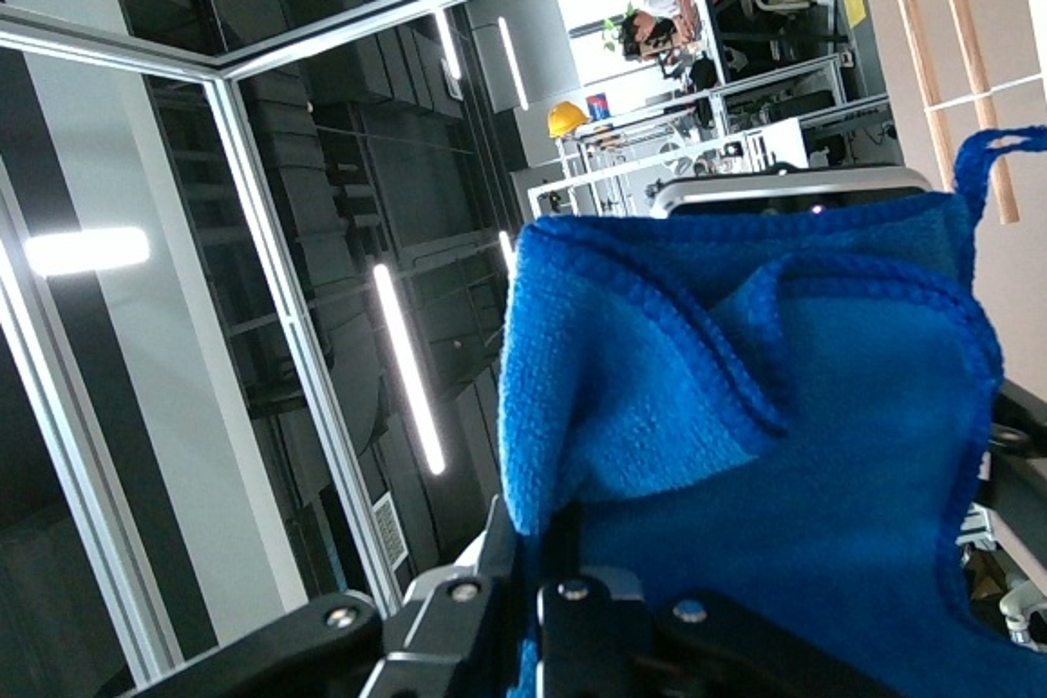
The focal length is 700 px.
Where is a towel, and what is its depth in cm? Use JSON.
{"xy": [756, 395], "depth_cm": 14.1}
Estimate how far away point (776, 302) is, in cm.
14.9
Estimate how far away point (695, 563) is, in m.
0.156
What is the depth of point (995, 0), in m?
0.737
